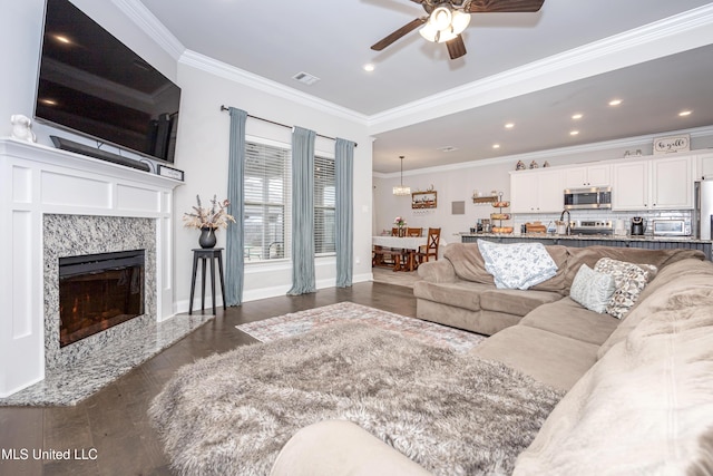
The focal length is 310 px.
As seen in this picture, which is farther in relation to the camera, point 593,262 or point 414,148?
point 414,148

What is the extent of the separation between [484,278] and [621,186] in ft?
15.5

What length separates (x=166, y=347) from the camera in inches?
105

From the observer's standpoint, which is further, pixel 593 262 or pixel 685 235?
pixel 685 235

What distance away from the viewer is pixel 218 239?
13.4ft

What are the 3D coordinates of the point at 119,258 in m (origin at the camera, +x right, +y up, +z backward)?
(-2.13, -0.18, -2.84)

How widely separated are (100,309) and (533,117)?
19.8 feet

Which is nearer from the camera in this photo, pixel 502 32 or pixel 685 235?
pixel 502 32

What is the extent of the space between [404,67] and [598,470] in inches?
174

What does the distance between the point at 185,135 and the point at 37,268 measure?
2.25 metres

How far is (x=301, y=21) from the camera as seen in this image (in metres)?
3.19

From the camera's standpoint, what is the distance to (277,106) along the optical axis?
15.4 feet

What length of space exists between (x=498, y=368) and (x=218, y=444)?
3.53ft

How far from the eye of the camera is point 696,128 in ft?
18.4

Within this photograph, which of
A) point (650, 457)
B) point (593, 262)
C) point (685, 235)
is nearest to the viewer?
point (650, 457)

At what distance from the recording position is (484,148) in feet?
23.4

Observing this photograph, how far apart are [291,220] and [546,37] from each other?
3.86 m

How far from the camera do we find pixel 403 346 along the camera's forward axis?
65.5 inches

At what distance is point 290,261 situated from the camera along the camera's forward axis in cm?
487

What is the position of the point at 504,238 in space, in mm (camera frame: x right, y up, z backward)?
(2630, 0, -5609)

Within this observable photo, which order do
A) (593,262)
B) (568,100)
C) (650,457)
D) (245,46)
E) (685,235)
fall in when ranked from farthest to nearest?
1. (685,235)
2. (568,100)
3. (245,46)
4. (593,262)
5. (650,457)

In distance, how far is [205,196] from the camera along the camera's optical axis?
397 cm

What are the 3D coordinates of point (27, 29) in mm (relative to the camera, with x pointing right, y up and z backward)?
(-2194, 1388, -2098)
